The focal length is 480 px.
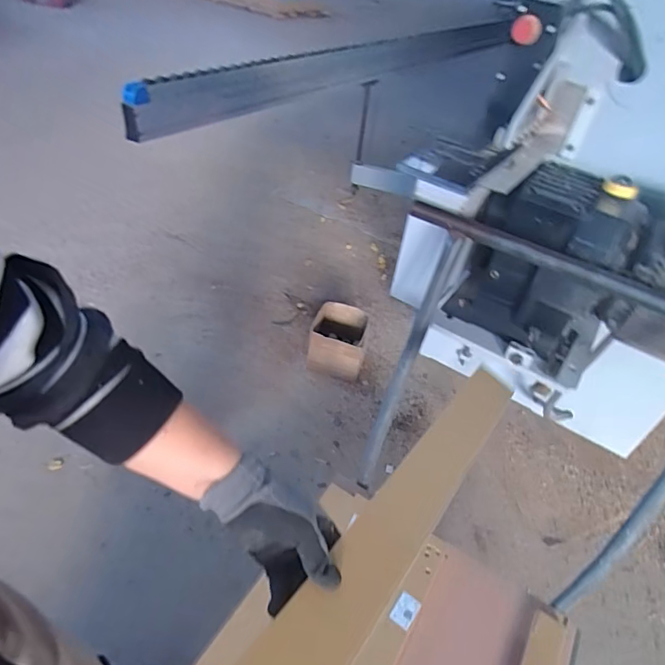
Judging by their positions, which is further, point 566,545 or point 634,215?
point 566,545

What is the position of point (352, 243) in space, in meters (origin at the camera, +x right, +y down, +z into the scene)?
(0.101, -0.451, 2.428)

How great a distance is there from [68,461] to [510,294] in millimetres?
1247

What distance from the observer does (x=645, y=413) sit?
1257 millimetres

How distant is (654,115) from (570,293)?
481mm

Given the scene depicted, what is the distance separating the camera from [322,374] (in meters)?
1.725

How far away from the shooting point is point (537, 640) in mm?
903

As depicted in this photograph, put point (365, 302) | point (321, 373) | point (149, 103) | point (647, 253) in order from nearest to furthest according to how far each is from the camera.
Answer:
point (647, 253)
point (149, 103)
point (321, 373)
point (365, 302)

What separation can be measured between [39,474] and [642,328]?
1506 mm

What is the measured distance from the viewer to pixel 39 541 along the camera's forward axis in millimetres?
1220

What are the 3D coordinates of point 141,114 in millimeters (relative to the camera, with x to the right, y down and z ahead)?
(-417, -476, 1058)

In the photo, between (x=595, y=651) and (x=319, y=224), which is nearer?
(x=595, y=651)

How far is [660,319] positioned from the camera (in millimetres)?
841

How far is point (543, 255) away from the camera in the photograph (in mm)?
779

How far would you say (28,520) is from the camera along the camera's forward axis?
1245 mm

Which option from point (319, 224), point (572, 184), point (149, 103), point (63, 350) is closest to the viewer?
point (63, 350)

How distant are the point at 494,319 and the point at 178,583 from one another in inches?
39.26

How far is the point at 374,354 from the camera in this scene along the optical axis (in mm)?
1896

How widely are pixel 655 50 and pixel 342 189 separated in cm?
183.0

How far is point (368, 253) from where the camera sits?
2.415 metres

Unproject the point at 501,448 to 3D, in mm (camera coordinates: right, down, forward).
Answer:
(556, 382, 1545)

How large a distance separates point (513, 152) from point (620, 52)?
0.271 metres

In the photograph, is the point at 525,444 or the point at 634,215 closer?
the point at 634,215
